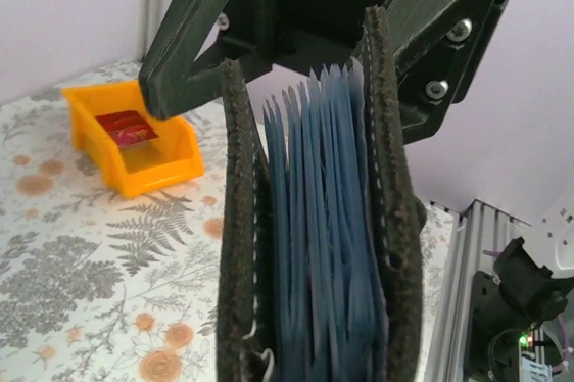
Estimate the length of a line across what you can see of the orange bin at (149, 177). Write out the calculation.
Physical size ≈ 16.3 cm
Edges: (76, 148), (185, 119)
Size in the image = √((185 - 76)² + (148 - 119)²) = 113 px
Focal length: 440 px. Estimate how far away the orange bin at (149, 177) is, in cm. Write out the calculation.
Distance from the camera = focal length · physical size / size in the image = 440 · 16.3 / 113 = 63.5 cm
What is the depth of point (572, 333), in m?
0.657
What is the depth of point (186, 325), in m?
0.482
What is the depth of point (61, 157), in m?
0.609
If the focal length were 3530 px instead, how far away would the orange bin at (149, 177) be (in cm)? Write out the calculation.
Distance from the camera = focal length · physical size / size in the image = 3530 · 16.3 / 113 = 509.2 cm
